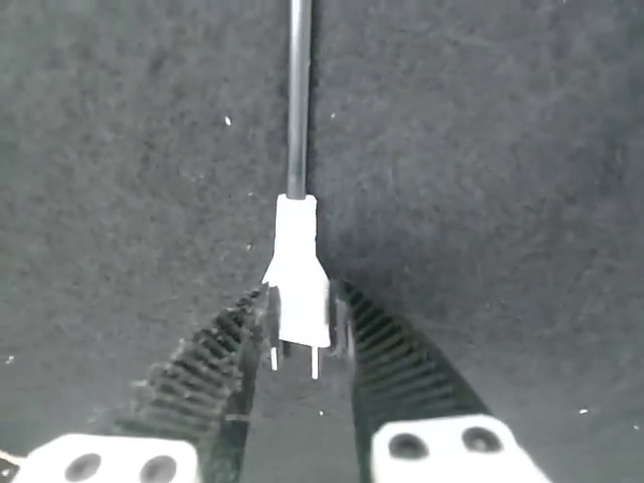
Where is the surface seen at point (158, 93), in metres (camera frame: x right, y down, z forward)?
(-0.035, -0.032, 0.103)

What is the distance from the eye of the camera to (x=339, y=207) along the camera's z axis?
0.380ft

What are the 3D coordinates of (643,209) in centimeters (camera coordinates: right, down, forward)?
(8.0, -0.6, 11.2)

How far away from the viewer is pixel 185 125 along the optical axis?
0.106m

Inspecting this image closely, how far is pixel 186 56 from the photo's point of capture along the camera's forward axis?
99mm

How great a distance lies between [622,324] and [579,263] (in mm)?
27

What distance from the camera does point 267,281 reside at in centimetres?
12.5

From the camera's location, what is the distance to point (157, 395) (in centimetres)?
9.0

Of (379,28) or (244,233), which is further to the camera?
(244,233)

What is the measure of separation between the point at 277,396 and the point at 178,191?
7.9cm

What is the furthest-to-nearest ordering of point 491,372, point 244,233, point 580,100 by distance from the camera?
point 491,372
point 244,233
point 580,100

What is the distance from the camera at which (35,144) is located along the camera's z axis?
0.362ft

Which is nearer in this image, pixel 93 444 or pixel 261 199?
pixel 93 444

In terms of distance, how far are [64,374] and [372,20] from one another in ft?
0.469

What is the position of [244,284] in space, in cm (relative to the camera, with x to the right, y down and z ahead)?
(-2.0, 1.4, 12.9)

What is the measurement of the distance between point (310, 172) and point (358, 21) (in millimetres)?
35

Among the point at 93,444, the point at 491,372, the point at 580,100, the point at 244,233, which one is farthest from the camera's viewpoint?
the point at 491,372

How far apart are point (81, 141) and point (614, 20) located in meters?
0.119

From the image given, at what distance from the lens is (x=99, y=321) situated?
139mm

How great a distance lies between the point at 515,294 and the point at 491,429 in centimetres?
5.6

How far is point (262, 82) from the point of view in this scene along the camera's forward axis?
0.101m

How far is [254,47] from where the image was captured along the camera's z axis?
9.7cm

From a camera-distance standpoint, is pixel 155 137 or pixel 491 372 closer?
pixel 155 137
